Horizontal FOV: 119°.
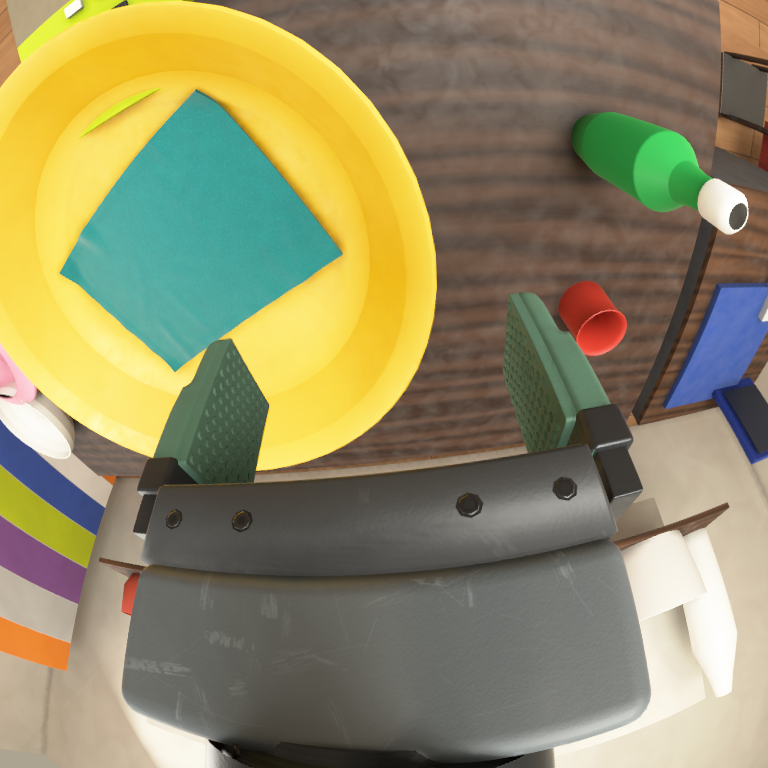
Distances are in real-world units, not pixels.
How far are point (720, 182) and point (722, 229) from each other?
4.1 cm

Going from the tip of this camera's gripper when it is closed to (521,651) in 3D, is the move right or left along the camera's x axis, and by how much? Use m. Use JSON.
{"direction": "right", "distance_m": 0.024}

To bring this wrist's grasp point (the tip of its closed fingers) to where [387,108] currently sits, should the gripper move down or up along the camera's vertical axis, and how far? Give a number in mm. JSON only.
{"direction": "up", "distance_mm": 313}

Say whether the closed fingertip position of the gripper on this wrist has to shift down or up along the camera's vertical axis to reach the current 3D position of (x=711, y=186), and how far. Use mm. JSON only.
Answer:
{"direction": "up", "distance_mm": 149}

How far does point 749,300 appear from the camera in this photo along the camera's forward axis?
645 mm

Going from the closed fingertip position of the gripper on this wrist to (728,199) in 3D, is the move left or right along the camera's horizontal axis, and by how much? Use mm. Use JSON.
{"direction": "right", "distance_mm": 270}

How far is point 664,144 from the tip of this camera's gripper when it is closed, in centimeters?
34.4

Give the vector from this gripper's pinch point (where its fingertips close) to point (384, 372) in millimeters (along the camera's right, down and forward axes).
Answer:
(4, -4, 343)

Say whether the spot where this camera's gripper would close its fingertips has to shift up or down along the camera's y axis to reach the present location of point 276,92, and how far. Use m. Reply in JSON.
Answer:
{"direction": "up", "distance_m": 0.282}

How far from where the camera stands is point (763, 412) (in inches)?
30.68

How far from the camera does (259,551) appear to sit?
60 millimetres

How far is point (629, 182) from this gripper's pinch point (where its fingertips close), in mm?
338

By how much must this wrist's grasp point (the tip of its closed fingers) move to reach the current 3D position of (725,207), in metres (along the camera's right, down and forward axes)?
(0.268, -0.126, 0.043)

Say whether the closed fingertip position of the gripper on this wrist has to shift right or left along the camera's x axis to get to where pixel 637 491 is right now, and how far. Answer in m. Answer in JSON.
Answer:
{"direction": "right", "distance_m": 0.056}

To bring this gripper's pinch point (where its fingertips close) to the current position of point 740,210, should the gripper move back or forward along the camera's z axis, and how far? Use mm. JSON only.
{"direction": "forward", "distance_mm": 49}

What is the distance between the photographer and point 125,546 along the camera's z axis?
6.858ft

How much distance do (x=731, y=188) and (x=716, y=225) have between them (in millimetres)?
36

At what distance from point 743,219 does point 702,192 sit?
4.5 cm

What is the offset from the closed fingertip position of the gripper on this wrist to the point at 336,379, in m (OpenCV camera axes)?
(-0.068, 0.003, 0.426)

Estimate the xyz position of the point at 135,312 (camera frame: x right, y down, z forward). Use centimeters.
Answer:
(-42.4, -12.2, 52.4)
